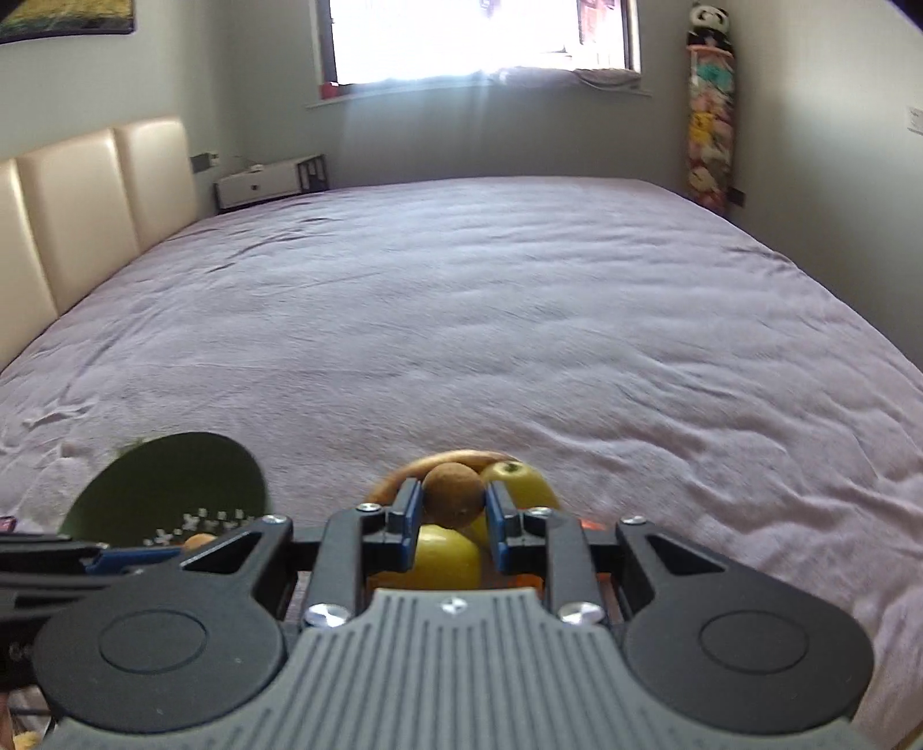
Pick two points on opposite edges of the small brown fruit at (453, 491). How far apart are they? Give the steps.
Real span ≈ 2.2 cm
Endpoints: (453, 462), (453, 528)
Apparent span = 528 - 462 = 66 px
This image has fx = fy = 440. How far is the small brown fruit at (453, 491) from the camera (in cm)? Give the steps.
Distance from the camera = focal length × real span / apparent span = 440 × 2.2 / 66 = 14.7 cm
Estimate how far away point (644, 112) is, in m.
1.82
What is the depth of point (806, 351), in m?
0.45
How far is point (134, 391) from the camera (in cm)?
49.9
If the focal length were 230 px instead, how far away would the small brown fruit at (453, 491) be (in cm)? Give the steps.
Distance from the camera = focal length × real span / apparent span = 230 × 2.2 / 66 = 7.7 cm
